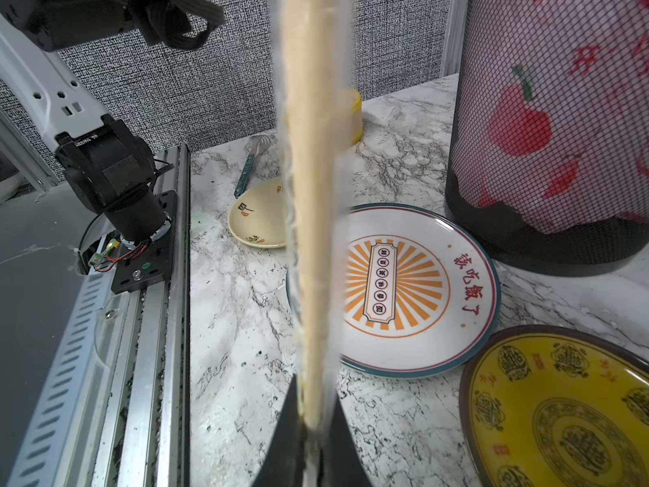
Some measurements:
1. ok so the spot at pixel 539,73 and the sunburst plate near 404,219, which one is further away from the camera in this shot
The sunburst plate near 404,219
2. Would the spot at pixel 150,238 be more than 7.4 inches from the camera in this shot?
Yes
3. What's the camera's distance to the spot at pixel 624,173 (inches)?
8.1 inches
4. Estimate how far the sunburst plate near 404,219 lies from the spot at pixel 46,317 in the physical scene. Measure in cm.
45.5 centimeters
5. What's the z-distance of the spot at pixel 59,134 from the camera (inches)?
10.4 inches
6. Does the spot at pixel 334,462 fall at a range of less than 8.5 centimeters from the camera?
Yes
